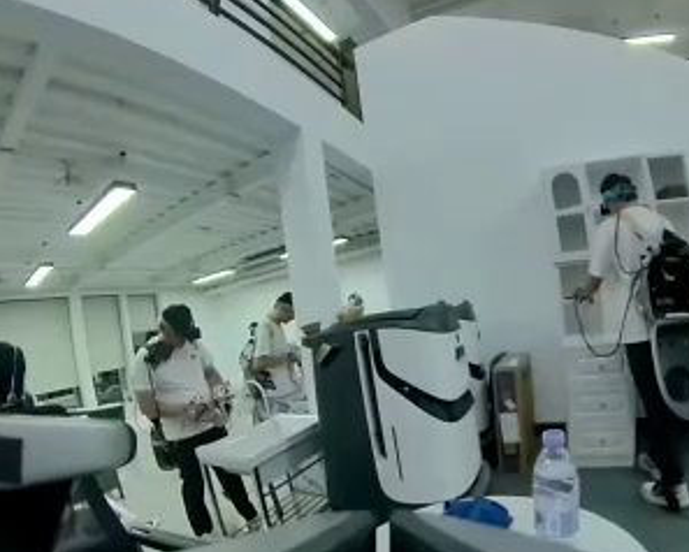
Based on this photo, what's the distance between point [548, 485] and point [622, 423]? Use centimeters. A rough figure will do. 168cm
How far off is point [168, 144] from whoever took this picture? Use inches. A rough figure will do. 102in
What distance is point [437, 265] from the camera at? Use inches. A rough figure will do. 104in
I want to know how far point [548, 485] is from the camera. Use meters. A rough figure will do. 0.37m
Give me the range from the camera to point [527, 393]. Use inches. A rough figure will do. 76in
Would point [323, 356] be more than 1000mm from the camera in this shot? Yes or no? yes
